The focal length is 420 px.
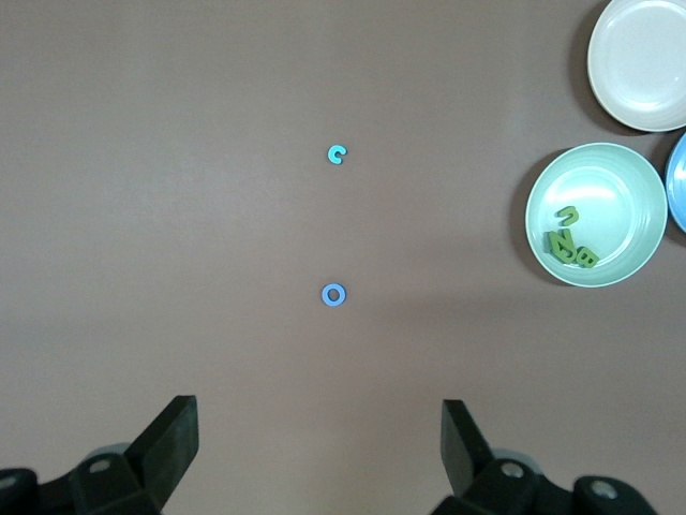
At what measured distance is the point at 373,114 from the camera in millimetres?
572

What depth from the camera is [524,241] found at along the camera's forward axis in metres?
0.60

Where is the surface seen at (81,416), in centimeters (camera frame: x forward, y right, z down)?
(61.5, -39.5, 23.1)

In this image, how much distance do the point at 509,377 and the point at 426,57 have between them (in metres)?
0.47

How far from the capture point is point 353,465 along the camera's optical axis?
63.2cm

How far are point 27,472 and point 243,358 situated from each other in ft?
1.71

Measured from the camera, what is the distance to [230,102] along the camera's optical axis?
567 millimetres

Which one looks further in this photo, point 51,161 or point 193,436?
point 51,161

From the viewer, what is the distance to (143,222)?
584 mm

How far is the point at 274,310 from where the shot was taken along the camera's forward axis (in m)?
0.60

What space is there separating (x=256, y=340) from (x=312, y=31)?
437 mm

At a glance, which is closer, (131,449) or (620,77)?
(131,449)

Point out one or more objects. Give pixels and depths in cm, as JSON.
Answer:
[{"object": "green plate", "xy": [632, 193], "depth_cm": 58.2}]

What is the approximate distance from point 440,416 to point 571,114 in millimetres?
476

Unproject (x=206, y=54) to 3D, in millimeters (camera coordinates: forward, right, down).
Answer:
(559, -190, -281)

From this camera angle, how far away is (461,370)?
61.7cm

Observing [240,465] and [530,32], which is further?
[240,465]

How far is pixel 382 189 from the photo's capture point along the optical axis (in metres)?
0.58
